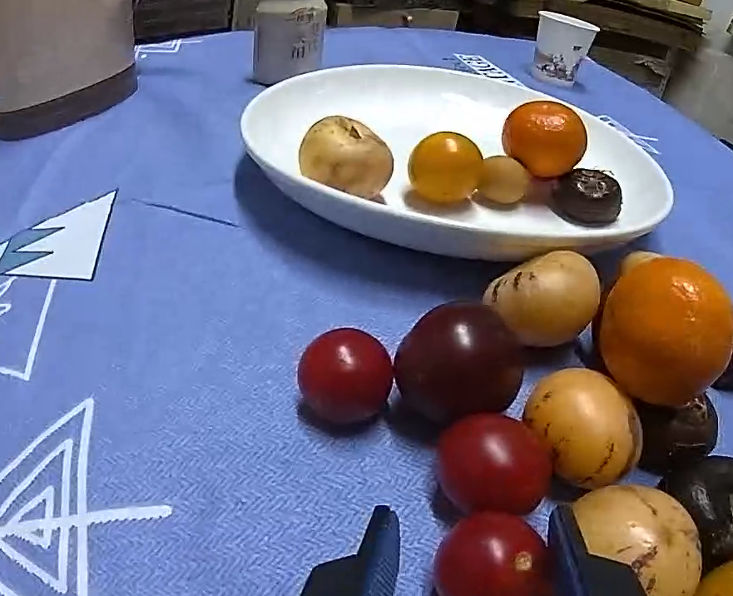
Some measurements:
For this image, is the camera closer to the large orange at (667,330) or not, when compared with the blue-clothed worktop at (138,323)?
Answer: yep
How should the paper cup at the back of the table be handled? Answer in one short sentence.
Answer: Hold it lightly around the sides so it doesn't crush or tip over.
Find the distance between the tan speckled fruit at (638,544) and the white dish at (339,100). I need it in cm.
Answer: 34
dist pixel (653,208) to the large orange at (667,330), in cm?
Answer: 15
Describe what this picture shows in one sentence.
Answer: A table with a blue patterned cloth holds a white oval dish of assorted round produce, with more red, orange, tan and dark round items piled in front of it and a can and a paper cup behind.
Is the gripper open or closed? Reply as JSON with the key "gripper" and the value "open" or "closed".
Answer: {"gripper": "open"}
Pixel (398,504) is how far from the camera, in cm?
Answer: 14
